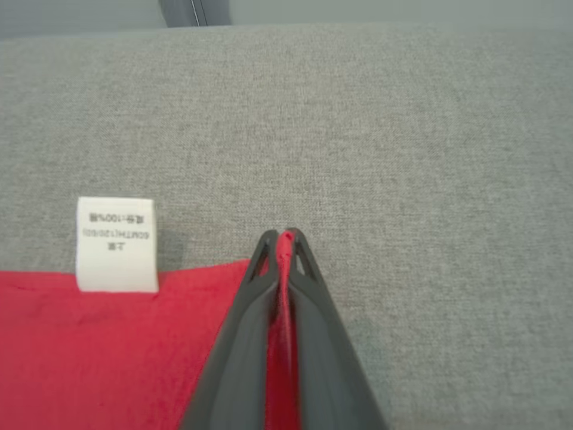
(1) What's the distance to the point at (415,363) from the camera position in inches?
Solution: 4.0
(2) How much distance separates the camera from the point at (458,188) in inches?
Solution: 5.1
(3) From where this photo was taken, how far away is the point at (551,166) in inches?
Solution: 5.4
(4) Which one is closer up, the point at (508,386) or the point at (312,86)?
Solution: point at (508,386)
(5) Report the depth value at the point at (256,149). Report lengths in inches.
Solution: 5.2
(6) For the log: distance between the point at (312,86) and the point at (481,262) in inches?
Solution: 4.3
